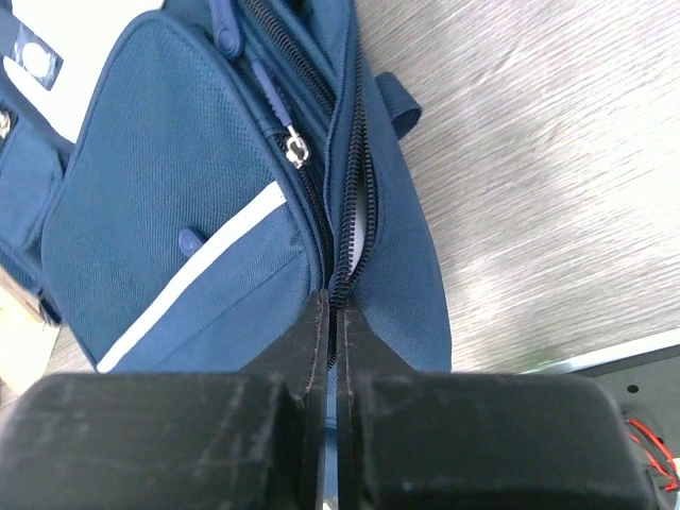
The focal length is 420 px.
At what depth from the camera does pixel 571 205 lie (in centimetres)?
24.2

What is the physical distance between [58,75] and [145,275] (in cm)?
12.0

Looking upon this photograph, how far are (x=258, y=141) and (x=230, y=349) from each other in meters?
0.100

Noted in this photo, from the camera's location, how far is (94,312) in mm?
264

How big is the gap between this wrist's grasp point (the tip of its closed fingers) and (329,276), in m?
0.012

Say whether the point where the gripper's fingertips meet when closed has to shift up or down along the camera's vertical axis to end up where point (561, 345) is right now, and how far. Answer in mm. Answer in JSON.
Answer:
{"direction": "down", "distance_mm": 41}

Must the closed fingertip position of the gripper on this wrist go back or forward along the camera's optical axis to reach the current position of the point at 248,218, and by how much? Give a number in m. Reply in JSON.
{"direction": "forward", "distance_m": 0.027}

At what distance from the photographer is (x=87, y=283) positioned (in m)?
0.258

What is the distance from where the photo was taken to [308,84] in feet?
0.504

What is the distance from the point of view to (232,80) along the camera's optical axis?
16.2 cm

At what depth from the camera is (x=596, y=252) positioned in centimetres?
24.6

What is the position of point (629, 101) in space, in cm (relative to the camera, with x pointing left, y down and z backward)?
(-15.2, -8.1, -21.8)

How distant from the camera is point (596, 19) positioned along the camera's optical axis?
212mm

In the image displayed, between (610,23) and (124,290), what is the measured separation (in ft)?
0.982

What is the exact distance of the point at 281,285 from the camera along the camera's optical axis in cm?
17.6

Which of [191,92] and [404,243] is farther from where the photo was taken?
[191,92]

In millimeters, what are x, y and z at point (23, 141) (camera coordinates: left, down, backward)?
(195, -69, -252)

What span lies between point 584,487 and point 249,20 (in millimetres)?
177

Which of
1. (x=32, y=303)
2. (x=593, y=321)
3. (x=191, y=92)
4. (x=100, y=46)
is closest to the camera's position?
(x=191, y=92)

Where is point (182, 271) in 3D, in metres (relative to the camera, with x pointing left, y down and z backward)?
(0.080, 0.008, -0.207)

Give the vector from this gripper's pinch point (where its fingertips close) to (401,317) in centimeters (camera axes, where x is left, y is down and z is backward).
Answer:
(-2.5, 0.6, -0.8)

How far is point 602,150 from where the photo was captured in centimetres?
22.8

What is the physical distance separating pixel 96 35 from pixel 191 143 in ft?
0.289

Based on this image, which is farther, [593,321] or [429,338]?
[593,321]

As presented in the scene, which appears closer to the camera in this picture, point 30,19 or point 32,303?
point 30,19

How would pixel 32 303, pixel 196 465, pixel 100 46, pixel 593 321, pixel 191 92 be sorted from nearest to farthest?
pixel 196 465
pixel 191 92
pixel 100 46
pixel 593 321
pixel 32 303

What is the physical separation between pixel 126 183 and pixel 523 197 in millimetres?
223
